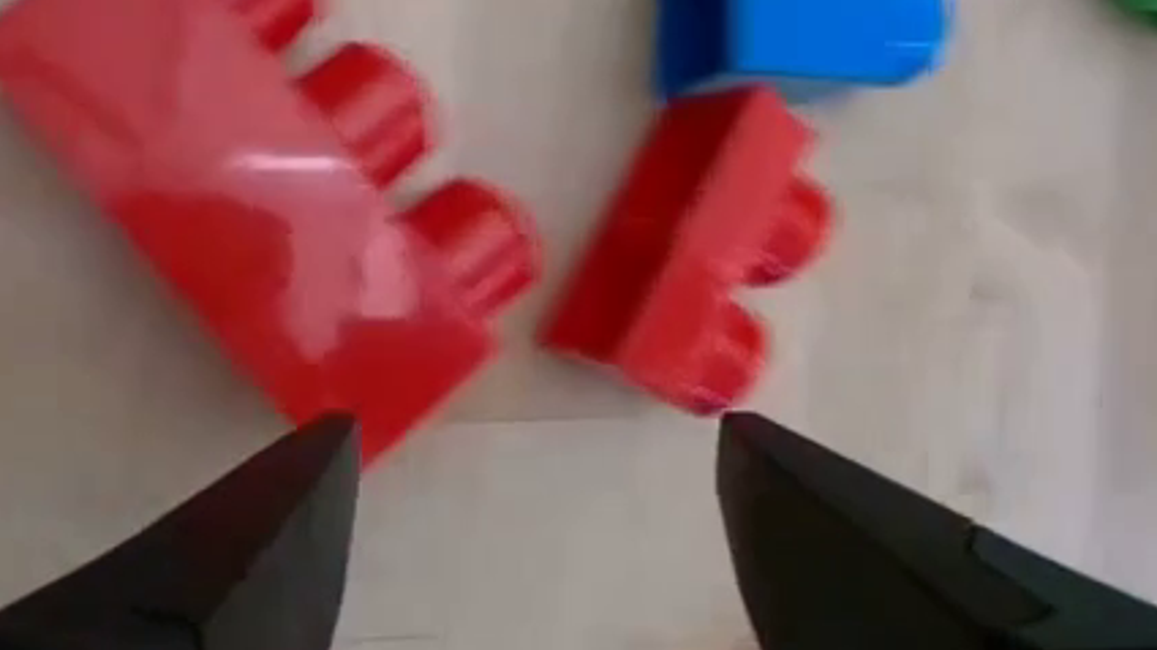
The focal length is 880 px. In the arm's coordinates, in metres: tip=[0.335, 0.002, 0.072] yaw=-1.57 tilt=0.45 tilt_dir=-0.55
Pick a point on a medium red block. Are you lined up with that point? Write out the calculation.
Medium red block: at (690, 246)
Where the gripper would land: (448, 400)
Gap right in the image ≈ 0.048 m
Gap up in the image ≈ 0.029 m
Image right, in the arm's axes = (cos(yaw), sin(yaw)) = (cos(-1.57), sin(-1.57)) = (0.001, -1.000)
Image up, in the arm's axes = (-sin(yaw), cos(yaw)) = (1.000, 0.001)
Move = gap right · image right + gap up · image up = 0.048 · (0.001, -1.000) + 0.029 · (1.000, 0.001) = (0.029, -0.048) m
New position = tip + move = (0.335, 0.002) + (0.029, -0.048) = (0.364, -0.046) m
Length of the move = √(0.029² + (-0.048)²) = 0.056 m
Lined up (within 0.02 m)? 0.056 ≥ 0.02, so no
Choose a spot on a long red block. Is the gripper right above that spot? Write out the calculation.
Long red block: at (257, 180)
Where the gripper would land: (448, 400)
Gap right in the image ≈ -0.034 m
Gap up in the image ≈ 0.037 m
Image right, in the arm's axes = (cos(yaw), sin(yaw)) = (cos(-1.57), sin(-1.57)) = (0.001, -1.000)
Image up, in the arm's axes = (-sin(yaw), cos(yaw)) = (1.000, 0.001)
Move = gap right · image right + gap up · image up = -0.034 · (0.001, -1.000) + 0.037 · (1.000, 0.001) = (0.037, 0.034) m
New position = tip + move = (0.335, 0.002) + (0.037, 0.034) = (0.372, 0.036) m
Length of the move = √(0.037² + 0.034²) = 0.050 m
Lined up (within 0.02 m)? 0.050 ≥ 0.02, so no
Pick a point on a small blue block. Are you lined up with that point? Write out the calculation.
Small blue block: at (796, 1)
Where the gripper would land: (448, 400)
Gap right in the image ≈ 0.070 m
Gap up in the image ≈ 0.078 m
Image right, in the arm's axes = (cos(yaw), sin(yaw)) = (cos(-1.57), sin(-1.57)) = (0.001, -1.000)
Image up, in the arm's axes = (-sin(yaw), cos(yaw)) = (1.000, 0.001)
Move = gap right · image right + gap up · image up = 0.070 · (0.001, -1.000) + 0.078 · (1.000, 0.001) = (0.078, -0.070) m
New position = tip + move = (0.335, 0.002) + (0.078, -0.070) = (0.413, -0.068) m
Length of the move = √(0.078² + (-0.070)²) = 0.105 m
Lined up (within 0.02 m)? 0.105 ≥ 0.02, so no
